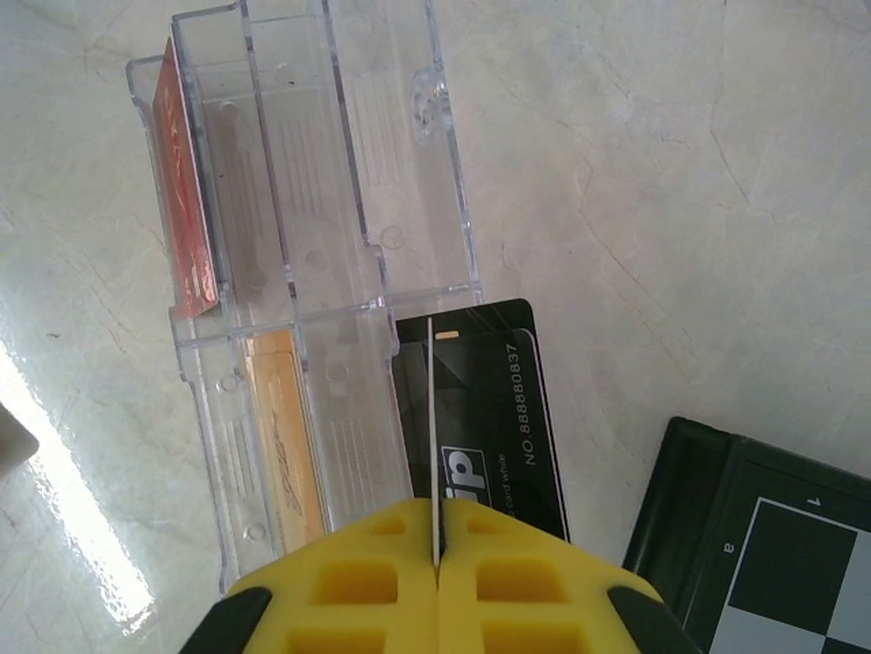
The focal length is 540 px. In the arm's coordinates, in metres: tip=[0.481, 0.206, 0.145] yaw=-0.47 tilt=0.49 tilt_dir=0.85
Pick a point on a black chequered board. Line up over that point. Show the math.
Black chequered board: at (776, 545)
Where the gripper would land: (395, 420)
Error right in the image ≈ 0.135 m
Error up in the image ≈ -0.043 m
Image right, in the arm's axes = (cos(yaw), sin(yaw)) = (cos(-0.47), sin(-0.47)) = (0.892, -0.453)
Image up, in the arm's axes = (-sin(yaw), cos(yaw)) = (0.453, 0.892)
Move = error right · image right + error up · image up = 0.135 · (0.892, -0.453) + (-0.043) · (0.453, 0.892) = (0.101, -0.100) m
Target = tip + move = (0.481, 0.206) + (0.101, -0.100) = (0.582, 0.106) m
Length of the move = √(0.101² + (-0.100)²) = 0.142 m
Already lined up (within 0.02 m)? 0.142 ≥ 0.02, so no
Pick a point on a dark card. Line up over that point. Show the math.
Dark card: at (497, 395)
Where the gripper would land: (395, 420)
Error right in the image ≈ 0.018 m
Error up in the image ≈ 0.020 m
Image right, in the arm's axes = (cos(yaw), sin(yaw)) = (cos(-0.47), sin(-0.47)) = (0.892, -0.453)
Image up, in the arm's axes = (-sin(yaw), cos(yaw)) = (0.453, 0.892)
Move = error right · image right + error up · image up = 0.018 · (0.892, -0.453) + 0.020 · (0.453, 0.892) = (0.025, 0.010) m
Target = tip + move = (0.481, 0.206) + (0.025, 0.010) = (0.506, 0.216) m
Length of the move = √(0.025² + 0.010²) = 0.027 m
Already lined up (within 0.02 m)? 0.027 ≥ 0.02, so no
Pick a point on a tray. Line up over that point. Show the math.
Tray: at (327, 177)
Where the gripper would land: (395, 420)
Error right in the image ≈ -0.027 m
Error up in the image ≈ 0.099 m
Image right, in the arm's axes = (cos(yaw), sin(yaw)) = (cos(-0.47), sin(-0.47)) = (0.892, -0.453)
Image up, in the arm's axes = (-sin(yaw), cos(yaw)) = (0.453, 0.892)
Move = error right · image right + error up · image up = -0.027 · (0.892, -0.453) + 0.099 · (0.453, 0.892) = (0.021, 0.101) m
Target = tip + move = (0.481, 0.206) + (0.021, 0.101) = (0.502, 0.307) m
Length of the move = √(0.021² + 0.101²) = 0.103 m
Already lined up (within 0.02 m)? 0.103 ≥ 0.02, so no
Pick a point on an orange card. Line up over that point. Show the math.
Orange card: at (279, 436)
Where the gripper would land: (395, 420)
Error right in the image ≈ -0.046 m
Error up in the image ≈ -0.007 m
Image right, in the arm's axes = (cos(yaw), sin(yaw)) = (cos(-0.47), sin(-0.47)) = (0.892, -0.453)
Image up, in the arm's axes = (-sin(yaw), cos(yaw)) = (0.453, 0.892)
Move = error right · image right + error up · image up = -0.046 · (0.892, -0.453) + (-0.007) · (0.453, 0.892) = (-0.044, 0.015) m
Target = tip + move = (0.481, 0.206) + (-0.044, 0.015) = (0.437, 0.221) m
Length of the move = √((-0.044)² + 0.015²) = 0.046 m
Already lined up (within 0.02 m)? 0.046 ≥ 0.02, so no
